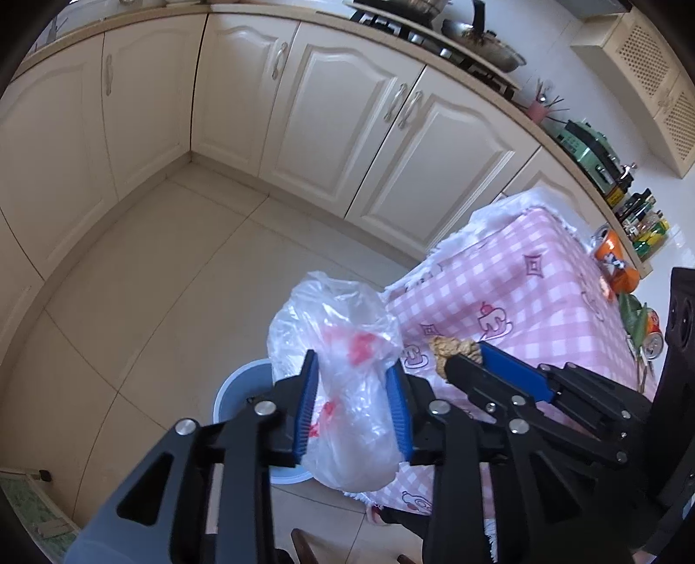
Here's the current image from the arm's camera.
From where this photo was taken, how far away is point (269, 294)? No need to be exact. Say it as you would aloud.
thirty-four inches
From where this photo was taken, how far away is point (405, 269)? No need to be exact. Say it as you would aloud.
forty-five inches
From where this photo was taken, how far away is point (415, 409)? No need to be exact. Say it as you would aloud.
three inches
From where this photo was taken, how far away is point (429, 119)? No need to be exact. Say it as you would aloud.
twenty-six inches
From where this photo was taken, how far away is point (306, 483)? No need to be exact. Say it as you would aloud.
twenty-three inches
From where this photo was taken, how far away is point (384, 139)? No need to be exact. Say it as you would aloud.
twenty-nine inches
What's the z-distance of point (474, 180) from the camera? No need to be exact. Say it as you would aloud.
twenty-nine inches
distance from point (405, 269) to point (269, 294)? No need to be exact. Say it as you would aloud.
twenty-three inches
